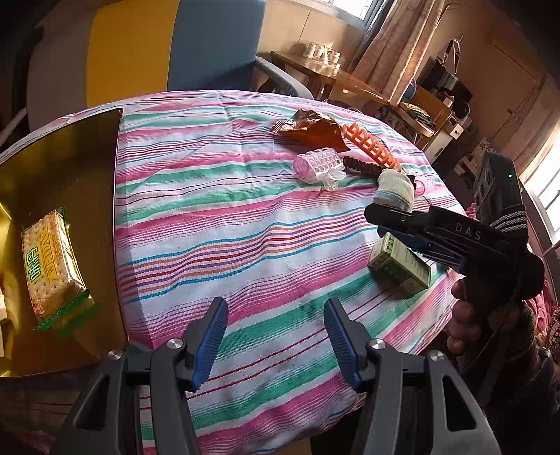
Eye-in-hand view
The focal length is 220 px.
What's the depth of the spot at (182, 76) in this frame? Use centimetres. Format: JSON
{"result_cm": 61.7}
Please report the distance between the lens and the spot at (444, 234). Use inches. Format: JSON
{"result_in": 4.4}
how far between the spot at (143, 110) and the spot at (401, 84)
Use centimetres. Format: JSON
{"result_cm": 158.0}
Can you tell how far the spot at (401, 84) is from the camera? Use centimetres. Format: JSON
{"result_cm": 97.8}
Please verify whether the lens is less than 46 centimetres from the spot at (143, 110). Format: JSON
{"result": true}
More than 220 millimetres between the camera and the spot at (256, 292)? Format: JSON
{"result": false}
